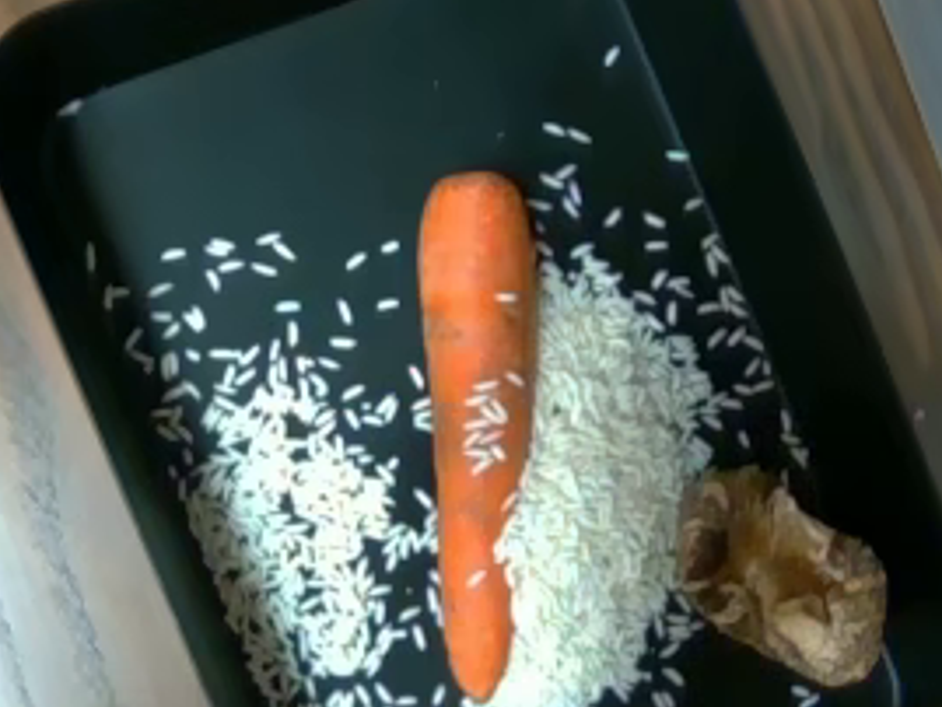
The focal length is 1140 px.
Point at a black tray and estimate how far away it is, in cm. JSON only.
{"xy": [239, 99], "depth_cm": 30.9}
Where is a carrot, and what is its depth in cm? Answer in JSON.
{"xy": [481, 267], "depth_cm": 29.0}
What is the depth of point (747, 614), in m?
0.303
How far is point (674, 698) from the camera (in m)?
0.315
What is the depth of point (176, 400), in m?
0.303
